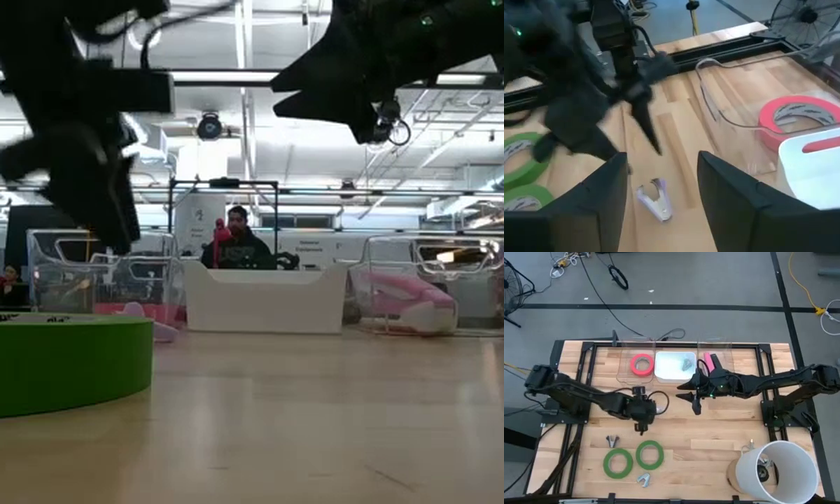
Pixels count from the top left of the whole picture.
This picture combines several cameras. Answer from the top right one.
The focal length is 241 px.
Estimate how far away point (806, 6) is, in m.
1.809
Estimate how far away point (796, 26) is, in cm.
189.7
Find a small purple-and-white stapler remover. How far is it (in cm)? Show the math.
Pixel: (654, 199)
Endpoints: (643, 203), (668, 197)
Size in the image = sqrt((668 - 643)^2 + (203 - 197)^2) = 26 px
Physical size ≈ 3.4 cm
Depth = focal length * physical size / size in the image = 241 * 3.4 / 26 = 31.5 cm
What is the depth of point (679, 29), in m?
2.851
